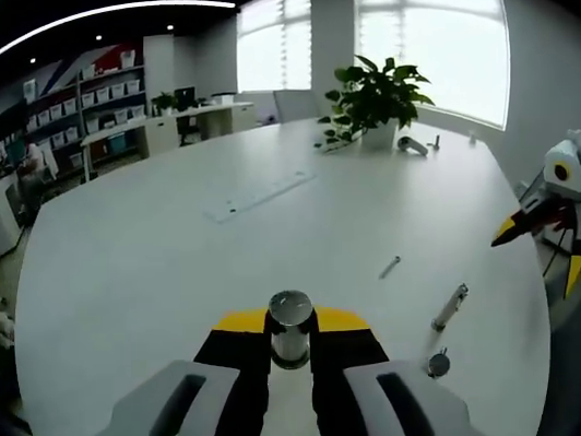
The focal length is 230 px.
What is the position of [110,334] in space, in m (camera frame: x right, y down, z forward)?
(-0.208, 0.141, 0.182)

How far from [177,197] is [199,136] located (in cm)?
366.9

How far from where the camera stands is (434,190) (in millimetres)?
503

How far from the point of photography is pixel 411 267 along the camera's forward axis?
29.0 cm

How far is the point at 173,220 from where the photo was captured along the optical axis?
393mm

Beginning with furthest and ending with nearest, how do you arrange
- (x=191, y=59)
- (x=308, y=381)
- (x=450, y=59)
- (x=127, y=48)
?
1. (x=191, y=59)
2. (x=127, y=48)
3. (x=450, y=59)
4. (x=308, y=381)

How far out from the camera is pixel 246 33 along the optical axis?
3.063 meters

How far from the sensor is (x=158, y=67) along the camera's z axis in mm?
3605

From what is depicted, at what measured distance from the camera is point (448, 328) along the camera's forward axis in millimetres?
199

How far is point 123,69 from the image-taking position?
2.953 m

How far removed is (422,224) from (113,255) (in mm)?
547

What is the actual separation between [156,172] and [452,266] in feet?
2.534

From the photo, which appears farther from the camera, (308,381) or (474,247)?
(474,247)

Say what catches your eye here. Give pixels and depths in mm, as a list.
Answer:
- potted plant (375, 104): 718 mm

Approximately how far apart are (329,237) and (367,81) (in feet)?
2.266

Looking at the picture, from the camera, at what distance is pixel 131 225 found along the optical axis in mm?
373

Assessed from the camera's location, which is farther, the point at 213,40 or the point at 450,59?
the point at 213,40

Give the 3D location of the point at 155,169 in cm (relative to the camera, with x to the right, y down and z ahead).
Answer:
(-43.4, -15.1, 63.9)
